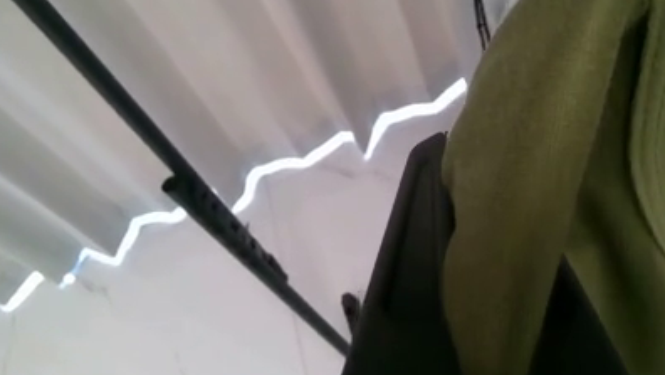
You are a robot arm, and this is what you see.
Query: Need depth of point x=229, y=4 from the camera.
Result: ~1.25 metres
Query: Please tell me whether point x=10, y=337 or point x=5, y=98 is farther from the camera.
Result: point x=10, y=337
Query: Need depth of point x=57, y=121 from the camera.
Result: ~1.38 metres
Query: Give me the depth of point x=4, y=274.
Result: ~1.64 metres
